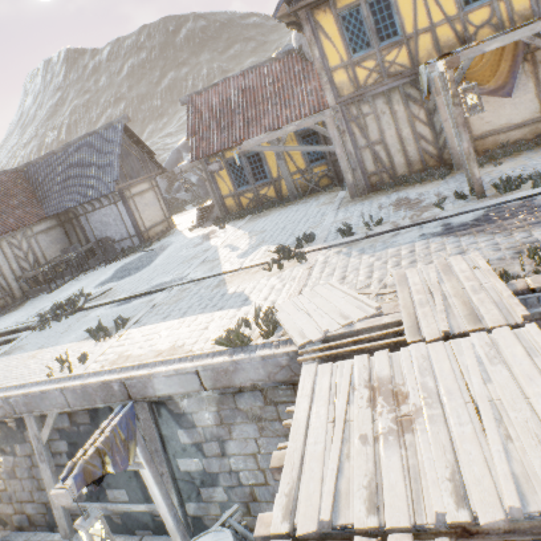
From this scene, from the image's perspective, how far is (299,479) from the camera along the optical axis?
145 inches

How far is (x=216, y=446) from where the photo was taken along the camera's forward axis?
23.4 ft

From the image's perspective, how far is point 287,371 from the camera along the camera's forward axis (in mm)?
6149

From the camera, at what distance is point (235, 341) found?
6.63 metres

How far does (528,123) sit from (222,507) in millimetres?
11778

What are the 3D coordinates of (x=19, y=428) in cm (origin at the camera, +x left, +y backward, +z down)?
(506, -868, 312)

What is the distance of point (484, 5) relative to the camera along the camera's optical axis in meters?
10.6

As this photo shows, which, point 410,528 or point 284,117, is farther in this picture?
point 284,117

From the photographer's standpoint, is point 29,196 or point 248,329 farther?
point 29,196

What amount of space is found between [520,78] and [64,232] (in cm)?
1974

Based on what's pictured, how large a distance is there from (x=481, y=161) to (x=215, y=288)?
8.03 m

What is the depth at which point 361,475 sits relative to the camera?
3492mm

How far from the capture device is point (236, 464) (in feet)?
23.3

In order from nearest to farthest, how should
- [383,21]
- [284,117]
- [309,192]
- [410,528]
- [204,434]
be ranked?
[410,528], [204,434], [383,21], [284,117], [309,192]

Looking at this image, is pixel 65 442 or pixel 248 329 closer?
pixel 248 329

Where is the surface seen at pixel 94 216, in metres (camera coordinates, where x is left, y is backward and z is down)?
(8.61, -20.01, -2.67)

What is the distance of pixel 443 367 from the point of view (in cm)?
433

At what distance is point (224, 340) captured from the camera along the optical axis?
22.0ft

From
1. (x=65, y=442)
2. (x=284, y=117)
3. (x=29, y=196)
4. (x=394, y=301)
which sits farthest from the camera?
(x=29, y=196)

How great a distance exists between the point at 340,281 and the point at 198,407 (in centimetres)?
321

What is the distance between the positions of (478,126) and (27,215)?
18.8 metres

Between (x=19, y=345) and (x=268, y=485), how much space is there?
8.40 metres

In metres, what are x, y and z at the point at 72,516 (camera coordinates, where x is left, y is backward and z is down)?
(3.88, -8.68, 4.69)
